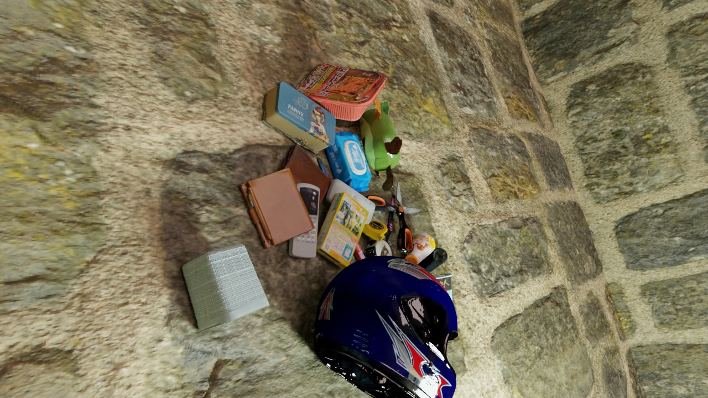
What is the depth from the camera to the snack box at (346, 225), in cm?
108.8
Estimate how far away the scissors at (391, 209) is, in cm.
129.1
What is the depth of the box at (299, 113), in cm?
109.7
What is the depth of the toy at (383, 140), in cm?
124.7
